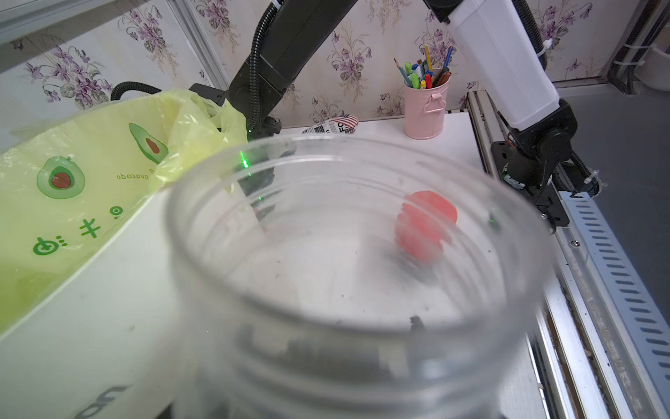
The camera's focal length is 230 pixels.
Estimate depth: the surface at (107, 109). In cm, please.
25 cm.
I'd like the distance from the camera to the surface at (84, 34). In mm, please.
460 mm.
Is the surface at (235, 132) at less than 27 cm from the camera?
Yes.
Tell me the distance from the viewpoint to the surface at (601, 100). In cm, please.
53 cm.
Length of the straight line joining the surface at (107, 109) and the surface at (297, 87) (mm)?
564 mm.
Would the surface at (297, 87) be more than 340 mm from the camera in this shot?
Yes.
